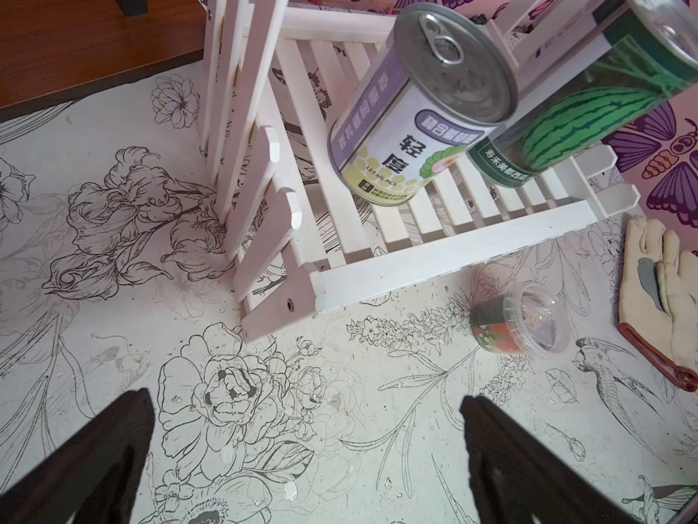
Hey, is the hand aimed at the can at 437,91 to within about 0.043m? Answer yes or no. -> No.
In the approach direction, what's the distance between the fingertips and the can at 437,91? Answer in a sentence. -> Ignoring sideways offset, the can at 437,91 is ahead of the fingertips along the gripper's axis by 0.100m.
